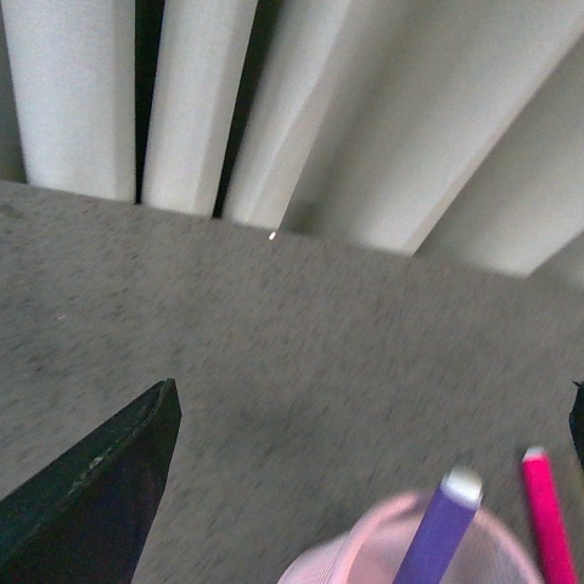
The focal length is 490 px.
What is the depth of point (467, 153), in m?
0.332
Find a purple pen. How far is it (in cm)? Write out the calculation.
Location: (455, 501)
Edges: (421, 521), (459, 540)
Apparent size = √((459 − 421)² + (540 − 521)²) = 42 px
Actual size ≈ 1.4 cm
Depth = focal length × actual size / apparent size = 490 × 1.4 / 42 = 16.3 cm
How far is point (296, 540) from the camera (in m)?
0.252
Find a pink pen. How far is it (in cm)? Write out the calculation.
Location: (548, 544)
Edges: (531, 520), (560, 514)
Apparent size = √((560 − 531)² + (520 − 514)²) = 30 px
Actual size ≈ 2.0 cm
Depth = focal length × actual size / apparent size = 490 × 2.0 / 30 = 32.7 cm
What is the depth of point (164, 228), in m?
0.343
